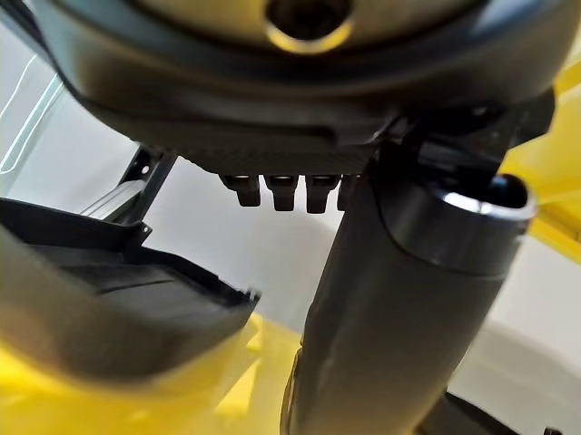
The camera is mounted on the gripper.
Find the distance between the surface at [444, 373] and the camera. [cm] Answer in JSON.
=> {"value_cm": 7.2}
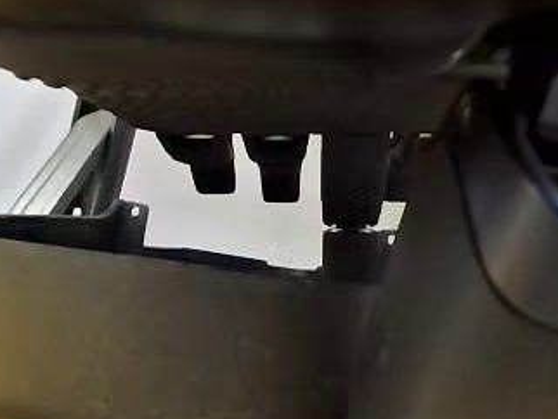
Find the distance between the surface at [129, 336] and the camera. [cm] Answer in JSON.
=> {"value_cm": 10.0}
